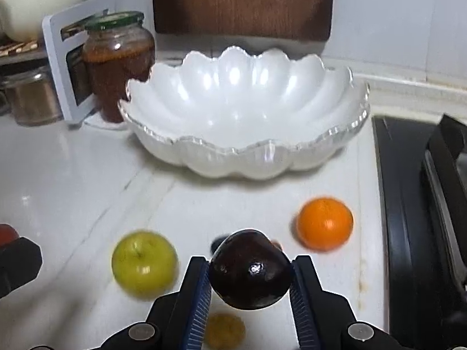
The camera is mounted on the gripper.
- A tight bounding box around the green-lidded jar must grow to also include the dark round fruit at x=249, y=271. Which side edge has to be pushed outward, the right or left one?
[1] left
[2] right
- 2
- Gust hitting the green-lidded jar on its outward-facing side: would it move right or left in the photo?
[1] left
[2] right
- 2
